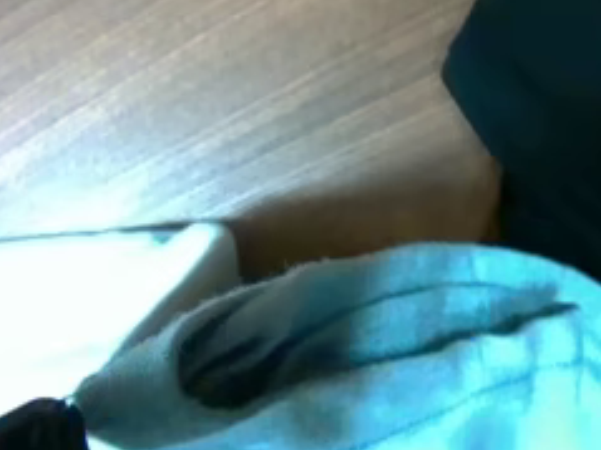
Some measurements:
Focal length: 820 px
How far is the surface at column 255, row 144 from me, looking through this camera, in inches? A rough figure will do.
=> 16 in
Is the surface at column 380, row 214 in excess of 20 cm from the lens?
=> yes
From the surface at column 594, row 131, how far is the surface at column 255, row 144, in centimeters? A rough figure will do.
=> 17 cm
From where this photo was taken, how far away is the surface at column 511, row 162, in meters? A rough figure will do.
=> 0.34 m
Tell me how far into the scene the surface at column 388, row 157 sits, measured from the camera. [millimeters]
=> 379 mm
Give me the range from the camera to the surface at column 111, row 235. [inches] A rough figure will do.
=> 18 in
